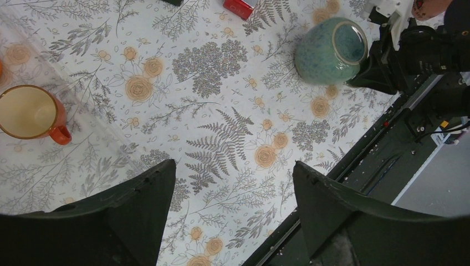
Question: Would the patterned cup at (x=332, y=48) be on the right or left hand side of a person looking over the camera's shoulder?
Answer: Right

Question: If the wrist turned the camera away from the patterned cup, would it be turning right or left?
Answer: Left

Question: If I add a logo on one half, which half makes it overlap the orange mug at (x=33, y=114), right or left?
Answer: Left

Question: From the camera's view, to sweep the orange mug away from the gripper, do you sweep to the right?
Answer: No

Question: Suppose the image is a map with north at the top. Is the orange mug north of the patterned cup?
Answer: No

